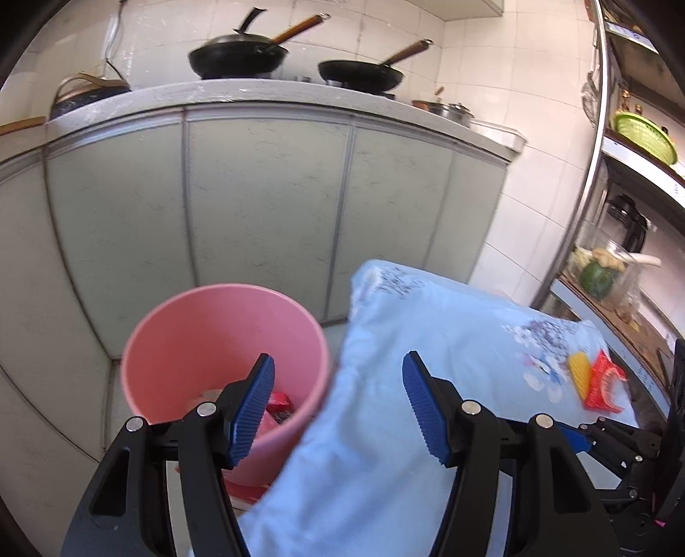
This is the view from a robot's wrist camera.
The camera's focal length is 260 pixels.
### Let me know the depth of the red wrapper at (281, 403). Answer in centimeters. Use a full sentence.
The picture puts the red wrapper at (281, 403) at a depth of 38.8cm.

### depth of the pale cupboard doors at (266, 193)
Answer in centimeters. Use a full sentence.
The scene depth at the pale cupboard doors at (266, 193) is 58.0cm.

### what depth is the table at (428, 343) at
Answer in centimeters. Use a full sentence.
The table at (428, 343) sits 30.7cm from the camera.

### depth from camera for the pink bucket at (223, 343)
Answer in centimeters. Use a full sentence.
The picture puts the pink bucket at (223, 343) at a depth of 35.7cm.

